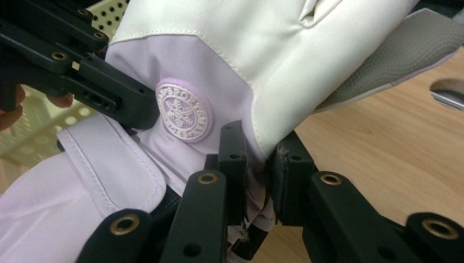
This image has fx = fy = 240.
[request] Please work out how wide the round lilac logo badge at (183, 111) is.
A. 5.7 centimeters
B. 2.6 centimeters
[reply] B. 2.6 centimeters
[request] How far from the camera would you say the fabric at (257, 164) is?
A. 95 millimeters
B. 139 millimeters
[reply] A. 95 millimeters
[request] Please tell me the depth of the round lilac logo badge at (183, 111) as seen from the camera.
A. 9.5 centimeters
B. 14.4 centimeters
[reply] A. 9.5 centimeters
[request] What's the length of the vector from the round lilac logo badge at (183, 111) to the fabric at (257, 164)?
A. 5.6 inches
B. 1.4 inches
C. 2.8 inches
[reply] B. 1.4 inches
